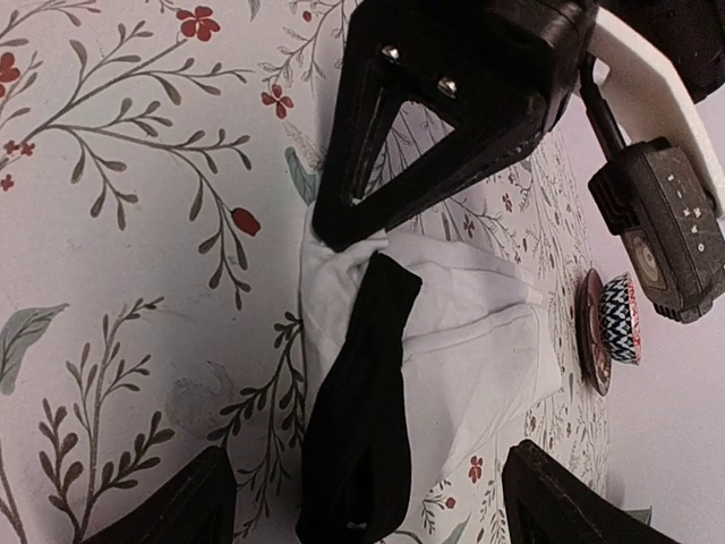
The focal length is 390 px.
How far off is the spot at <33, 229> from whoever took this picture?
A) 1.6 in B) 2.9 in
B)
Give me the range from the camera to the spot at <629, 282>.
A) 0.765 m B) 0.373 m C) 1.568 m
B)
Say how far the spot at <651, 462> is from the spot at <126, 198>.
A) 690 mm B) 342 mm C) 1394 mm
A)
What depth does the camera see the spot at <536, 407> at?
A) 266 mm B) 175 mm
A)
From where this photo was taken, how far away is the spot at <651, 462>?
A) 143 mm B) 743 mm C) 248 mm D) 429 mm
D)
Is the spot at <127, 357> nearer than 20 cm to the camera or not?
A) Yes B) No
A)
